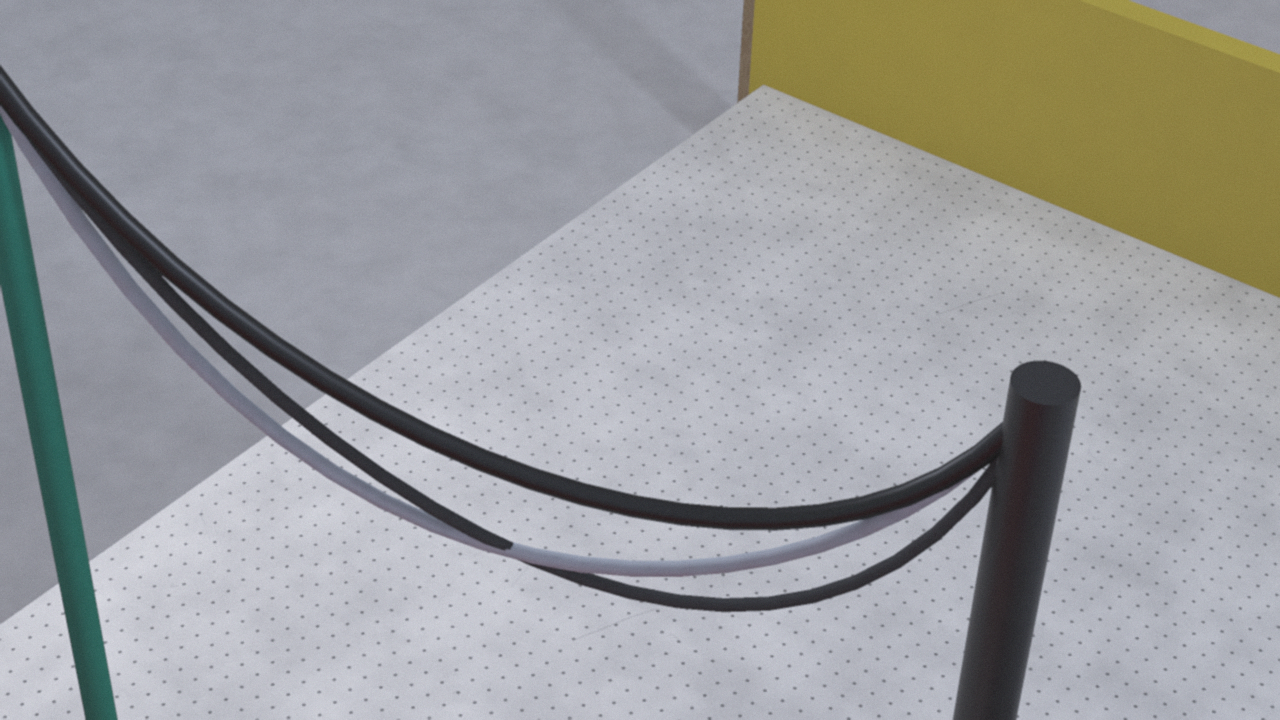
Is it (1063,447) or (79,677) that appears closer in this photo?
(1063,447)

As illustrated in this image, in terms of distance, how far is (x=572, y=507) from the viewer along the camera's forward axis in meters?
1.201

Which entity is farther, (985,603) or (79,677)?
(79,677)

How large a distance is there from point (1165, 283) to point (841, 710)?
16.86 inches

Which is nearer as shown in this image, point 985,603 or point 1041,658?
point 985,603

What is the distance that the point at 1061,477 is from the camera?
2.504 feet

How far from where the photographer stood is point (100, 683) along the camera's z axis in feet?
3.011

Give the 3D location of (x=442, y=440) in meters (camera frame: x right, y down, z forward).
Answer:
(-0.072, 0.029, 0.804)

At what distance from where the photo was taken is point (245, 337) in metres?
0.787

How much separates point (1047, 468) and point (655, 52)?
2.161 meters

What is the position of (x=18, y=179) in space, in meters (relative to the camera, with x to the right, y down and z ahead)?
(-0.217, -0.063, 0.765)

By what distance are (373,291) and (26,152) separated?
169.9 cm

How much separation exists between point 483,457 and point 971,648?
0.195m

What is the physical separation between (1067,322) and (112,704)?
0.657 m

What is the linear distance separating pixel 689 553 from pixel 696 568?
353 mm

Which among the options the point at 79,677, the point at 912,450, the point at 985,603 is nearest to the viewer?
the point at 985,603

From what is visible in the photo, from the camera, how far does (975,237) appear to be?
1.410 metres

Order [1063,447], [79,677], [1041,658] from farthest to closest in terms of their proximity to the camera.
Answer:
[1041,658]
[79,677]
[1063,447]

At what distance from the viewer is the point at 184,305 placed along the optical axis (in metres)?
0.786

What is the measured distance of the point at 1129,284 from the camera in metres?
1.374

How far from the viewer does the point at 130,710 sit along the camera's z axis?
1.078m

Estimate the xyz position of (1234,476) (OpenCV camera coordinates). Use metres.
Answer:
(0.334, 0.065, 1.235)

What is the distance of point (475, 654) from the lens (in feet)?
3.652
